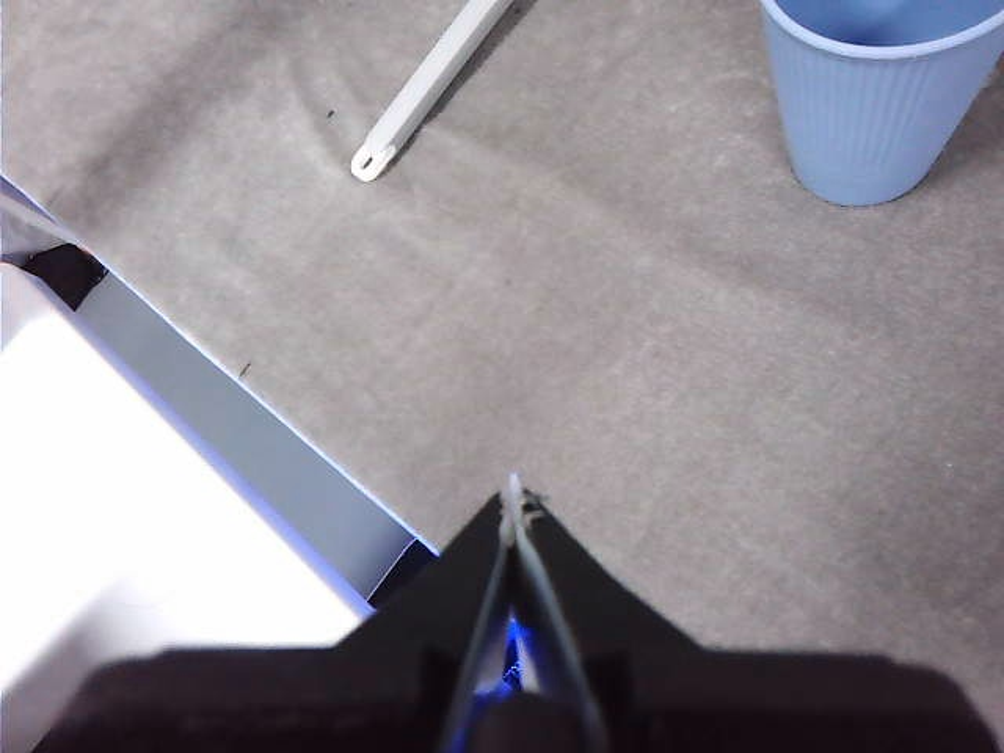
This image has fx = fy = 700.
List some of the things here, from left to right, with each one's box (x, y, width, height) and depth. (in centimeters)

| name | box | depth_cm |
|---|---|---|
| white plastic handle | [351, 0, 162, 182] | 38.3 |
| blue plastic cup | [761, 0, 243, 206] | 22.0 |

